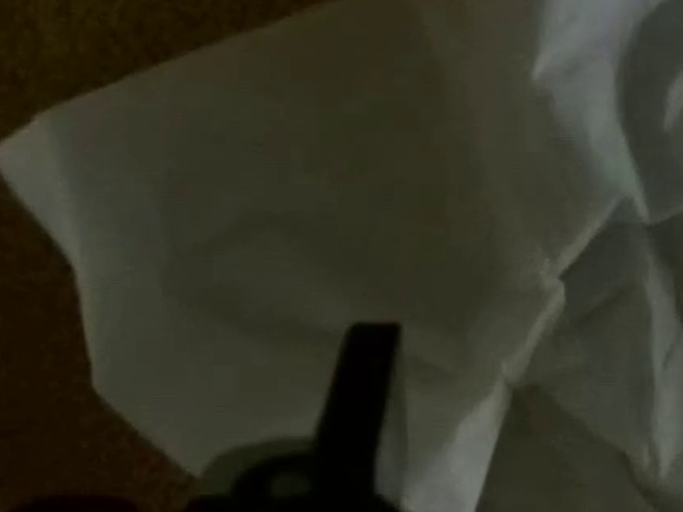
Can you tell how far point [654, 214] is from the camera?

Close to 19.7 centimeters.

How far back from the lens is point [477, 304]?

It's 19.4 centimeters away.

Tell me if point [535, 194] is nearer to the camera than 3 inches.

no

